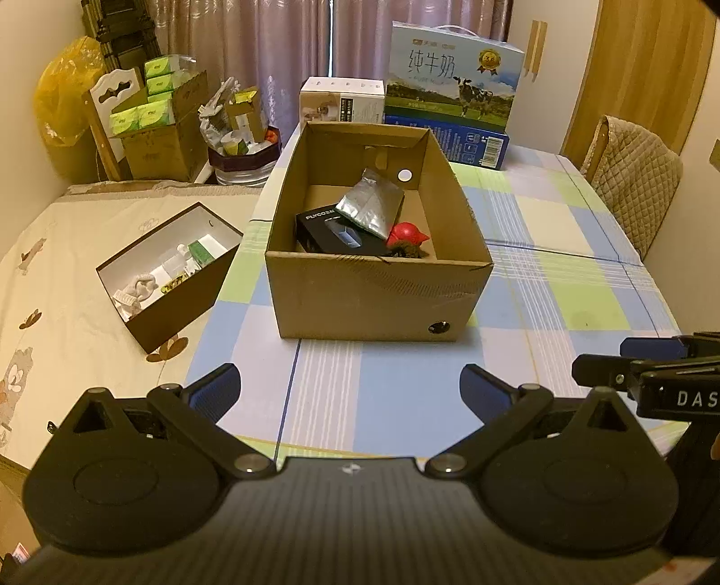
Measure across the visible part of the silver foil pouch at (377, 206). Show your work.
Real span ≈ 8.1 cm
Opposite edges: (350, 189), (397, 218)
Span in pixels = √((397 - 350)² + (218 - 189)²) = 55 px
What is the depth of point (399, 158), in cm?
55.0
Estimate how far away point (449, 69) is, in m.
0.55
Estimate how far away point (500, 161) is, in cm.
67.4
